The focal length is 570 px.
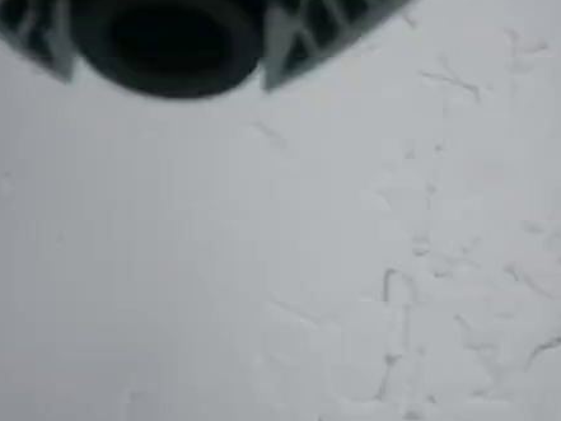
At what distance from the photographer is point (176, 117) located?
0.228m

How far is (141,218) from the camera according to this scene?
238 millimetres

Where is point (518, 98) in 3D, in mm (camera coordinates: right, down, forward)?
(84, -40, 198)

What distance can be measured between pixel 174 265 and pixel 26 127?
0.084m

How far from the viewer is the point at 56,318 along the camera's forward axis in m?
0.252

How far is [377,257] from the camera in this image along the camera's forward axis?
0.221 m

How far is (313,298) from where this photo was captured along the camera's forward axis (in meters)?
0.227

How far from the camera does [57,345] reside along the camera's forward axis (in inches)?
9.99

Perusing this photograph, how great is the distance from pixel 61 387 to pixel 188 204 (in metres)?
0.099

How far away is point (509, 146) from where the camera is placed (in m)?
0.201

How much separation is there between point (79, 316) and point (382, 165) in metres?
0.141

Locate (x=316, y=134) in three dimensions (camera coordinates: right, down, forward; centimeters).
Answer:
(1.3, -2.9, 21.6)

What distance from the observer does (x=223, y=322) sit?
23.6 cm
